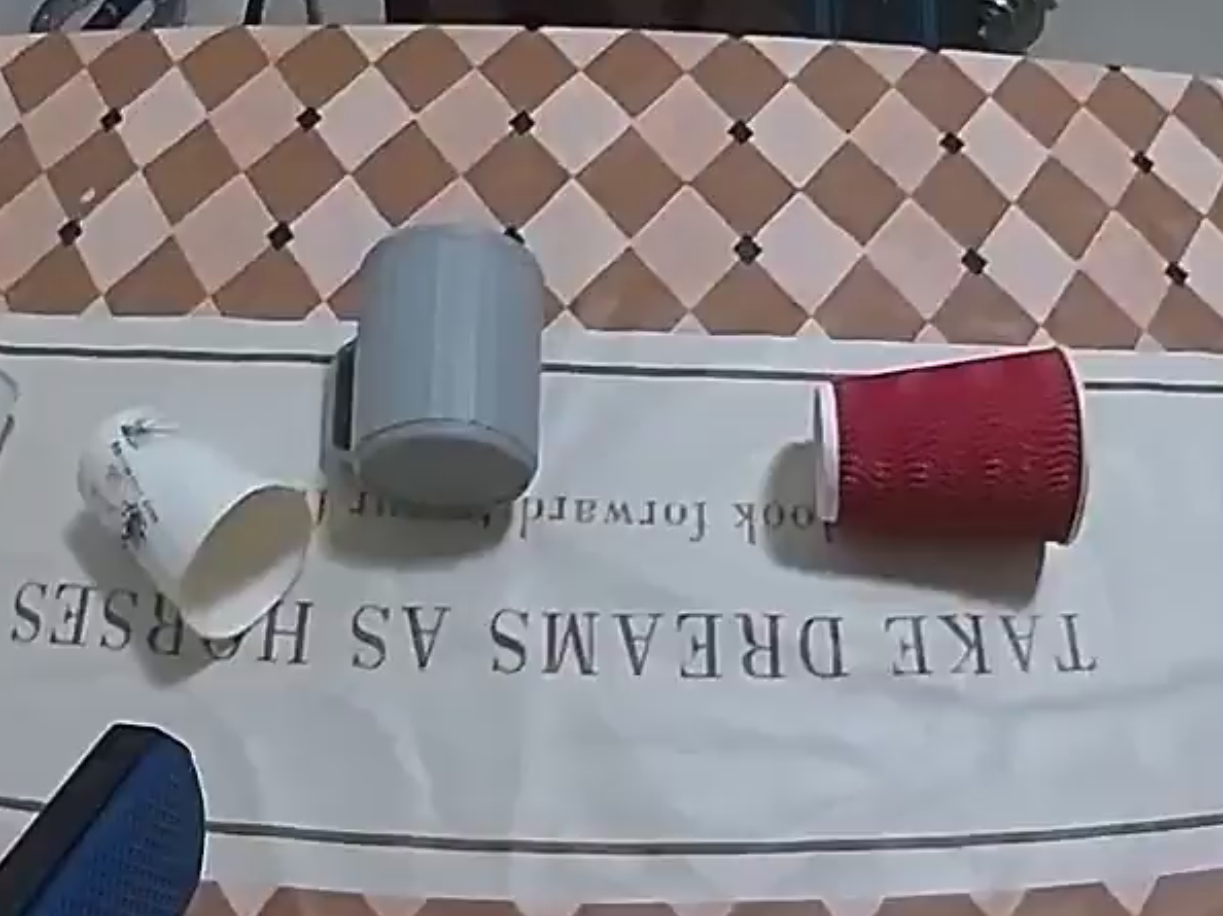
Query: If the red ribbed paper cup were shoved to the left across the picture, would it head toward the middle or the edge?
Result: The middle
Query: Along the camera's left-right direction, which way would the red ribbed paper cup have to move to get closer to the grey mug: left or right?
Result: Left
